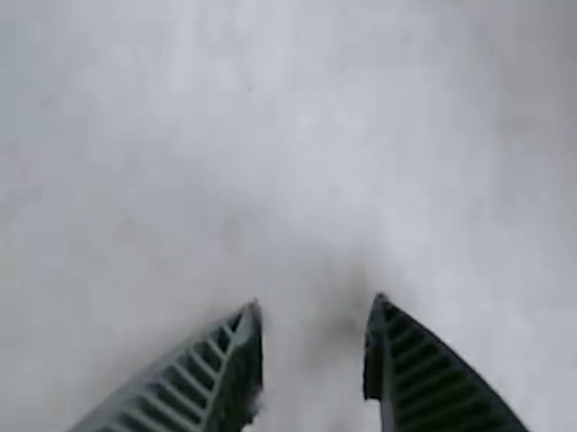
Along the optical axis, pixel (349,403) lies beyond pixel (136,409) by 3.5 centimeters.
As far as I can tell, pixel (560,377) is 12.9 centimeters from the camera.
Looking through the camera, pixel (460,139) is about 12.7 centimeters away.
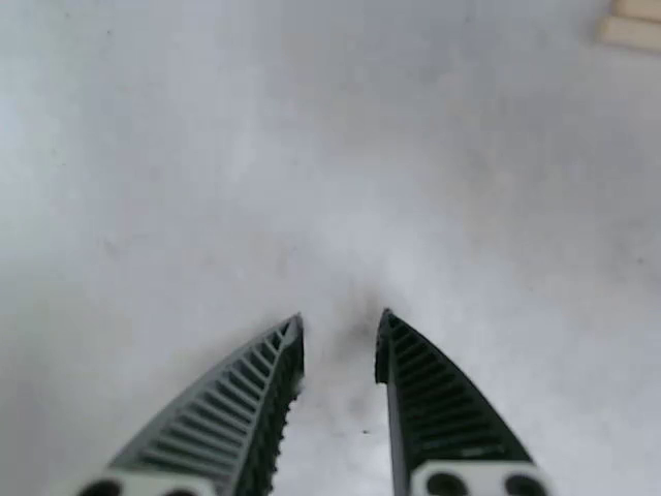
Along the optical axis, pixel (431,264) lies beyond pixel (164,455) by 4.7 centimeters.
As far as I can tell, pixel (503,265) is 12.8 centimeters from the camera.
Looking through the camera, pixel (659,283) is about 12.1 centimeters away.
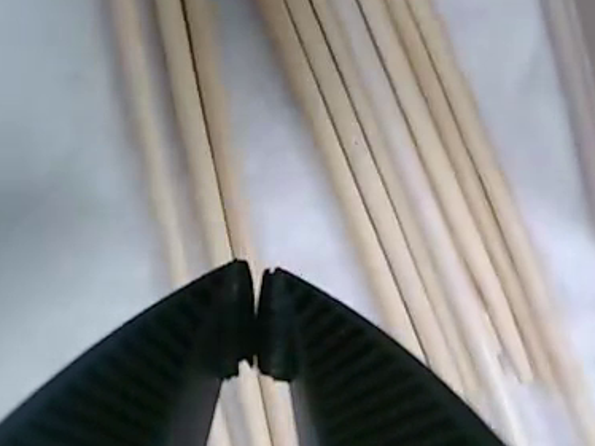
As far as I can tell, pixel (272,16) is 16.5 centimeters from the camera.
Looking through the camera, pixel (322,383) is about 10.3 centimeters away.
